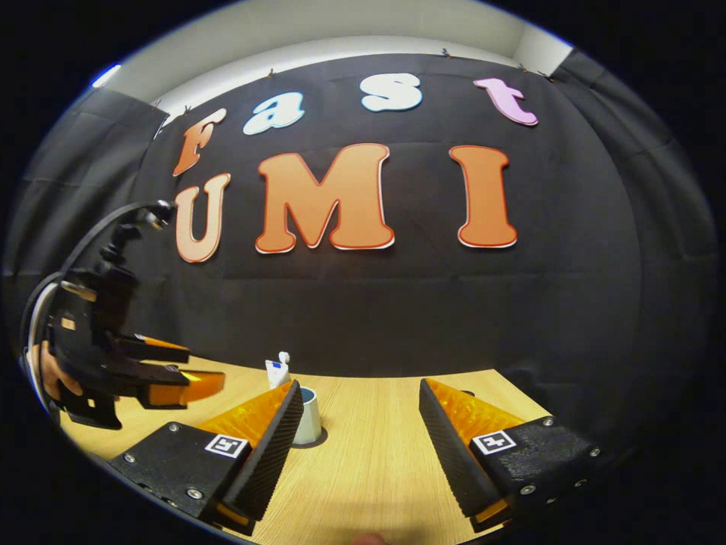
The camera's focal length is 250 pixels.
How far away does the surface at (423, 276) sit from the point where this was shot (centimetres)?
Maybe 54.4 centimetres.

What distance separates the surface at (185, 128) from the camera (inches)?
Maybe 26.1 inches.

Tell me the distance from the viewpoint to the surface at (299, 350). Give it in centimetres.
It's about 61.4 centimetres away.

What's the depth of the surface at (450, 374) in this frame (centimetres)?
Looks like 56.8 centimetres.

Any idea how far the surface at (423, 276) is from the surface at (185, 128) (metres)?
About 1.200 metres, straight-line.

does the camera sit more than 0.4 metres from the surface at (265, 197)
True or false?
true

